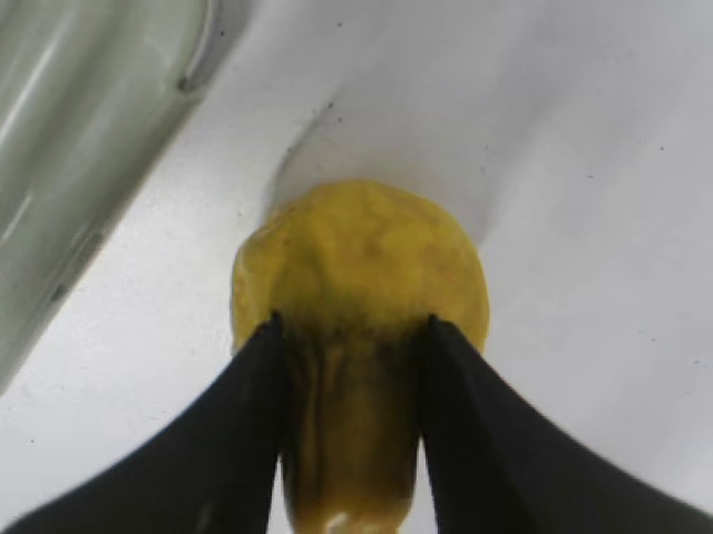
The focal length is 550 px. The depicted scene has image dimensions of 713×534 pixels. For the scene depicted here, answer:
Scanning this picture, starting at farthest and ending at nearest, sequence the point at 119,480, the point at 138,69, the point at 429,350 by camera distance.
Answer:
the point at 138,69 > the point at 429,350 > the point at 119,480

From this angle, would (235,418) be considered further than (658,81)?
No

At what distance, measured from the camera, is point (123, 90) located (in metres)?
0.14

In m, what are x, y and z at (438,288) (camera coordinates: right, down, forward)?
(0.018, 0.010, 0.124)

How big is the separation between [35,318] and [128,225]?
0.04m

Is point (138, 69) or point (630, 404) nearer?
point (138, 69)

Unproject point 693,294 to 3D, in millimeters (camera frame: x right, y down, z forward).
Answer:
(117, 17, 193)

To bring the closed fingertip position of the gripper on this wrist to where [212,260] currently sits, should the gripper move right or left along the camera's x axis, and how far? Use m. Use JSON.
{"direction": "left", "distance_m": 0.043}

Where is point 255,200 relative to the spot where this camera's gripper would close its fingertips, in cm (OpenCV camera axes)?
(-2.9, -3.9, 3.9)

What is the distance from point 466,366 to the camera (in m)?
0.10

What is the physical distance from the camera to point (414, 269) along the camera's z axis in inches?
4.75

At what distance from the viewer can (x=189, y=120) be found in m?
0.15

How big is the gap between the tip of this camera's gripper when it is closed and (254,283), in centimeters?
2.9

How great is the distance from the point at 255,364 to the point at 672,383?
0.594 feet

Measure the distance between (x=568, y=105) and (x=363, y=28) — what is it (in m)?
0.06

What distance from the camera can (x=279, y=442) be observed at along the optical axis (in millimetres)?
106

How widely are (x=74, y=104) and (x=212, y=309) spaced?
0.230ft

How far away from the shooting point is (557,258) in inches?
7.11

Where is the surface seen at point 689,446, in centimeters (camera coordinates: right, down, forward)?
(13.5, 8.2, 22.6)

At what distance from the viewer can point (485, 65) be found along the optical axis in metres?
0.15

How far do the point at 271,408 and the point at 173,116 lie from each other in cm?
8.8

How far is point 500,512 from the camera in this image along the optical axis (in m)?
0.07

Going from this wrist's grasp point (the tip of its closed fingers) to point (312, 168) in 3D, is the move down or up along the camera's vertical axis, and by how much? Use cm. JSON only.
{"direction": "up", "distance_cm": 4.8}

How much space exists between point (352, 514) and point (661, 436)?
17.5 centimetres

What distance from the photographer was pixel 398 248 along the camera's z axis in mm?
121

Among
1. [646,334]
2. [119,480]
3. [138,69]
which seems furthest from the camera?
[646,334]

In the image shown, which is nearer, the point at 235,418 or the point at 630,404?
the point at 235,418
